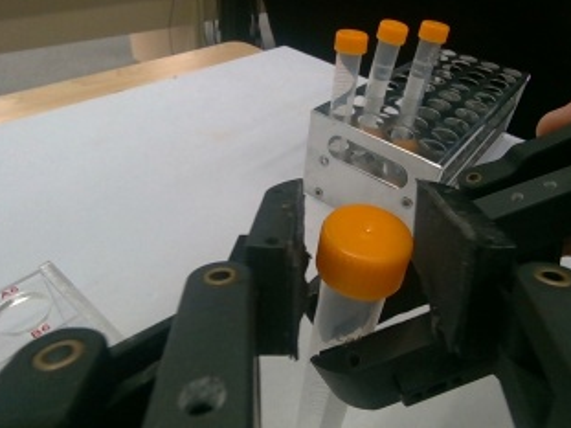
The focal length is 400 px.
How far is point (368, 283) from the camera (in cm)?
8.4
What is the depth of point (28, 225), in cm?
26.6
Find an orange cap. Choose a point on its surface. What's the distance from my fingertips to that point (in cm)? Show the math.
Where the fingertips would meet: pixel (354, 214), depth ≈ 11.2 cm
Orange cap: pixel (364, 250), depth ≈ 8.3 cm
Forward = object depth - fingertip depth = 8.3 - 11.2 = -2.9 cm
Right of the fingertips ≈ 0.0 cm
Down from the fingertips ≈ 0.7 cm
Straight-line distance = sqrt(forward^2 + right^2 + down^2) = sqrt((-2.9)^2 + 0.0^2 + 0.7^2) = 3.0 cm
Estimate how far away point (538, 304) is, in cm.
6.1
